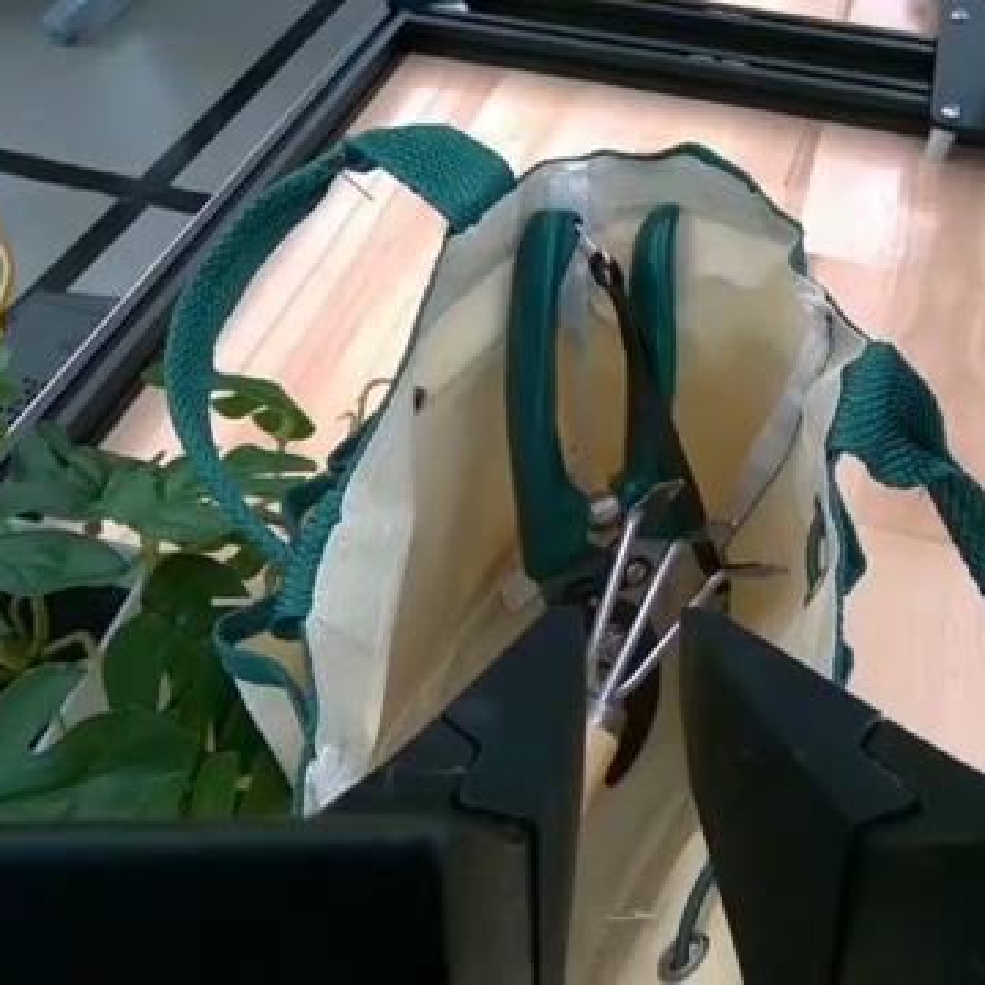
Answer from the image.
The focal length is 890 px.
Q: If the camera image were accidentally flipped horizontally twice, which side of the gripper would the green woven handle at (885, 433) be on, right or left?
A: Right.
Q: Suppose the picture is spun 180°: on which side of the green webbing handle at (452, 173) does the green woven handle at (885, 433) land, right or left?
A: Left.
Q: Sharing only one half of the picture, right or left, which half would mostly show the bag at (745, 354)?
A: Right.
